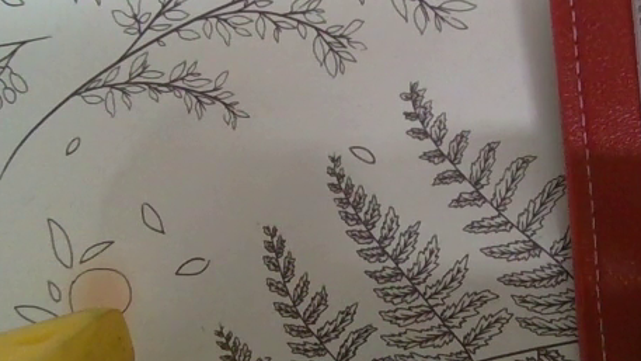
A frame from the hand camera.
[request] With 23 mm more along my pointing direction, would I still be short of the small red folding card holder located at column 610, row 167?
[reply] No.
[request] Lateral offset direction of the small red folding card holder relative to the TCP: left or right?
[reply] To reach the small red folding card holder, the hand has to go right.
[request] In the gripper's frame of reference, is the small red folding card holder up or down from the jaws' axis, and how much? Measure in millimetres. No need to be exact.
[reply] From the hand camera's perspective, the small red folding card holder is offset from the gripper centerline by 25 mm up.
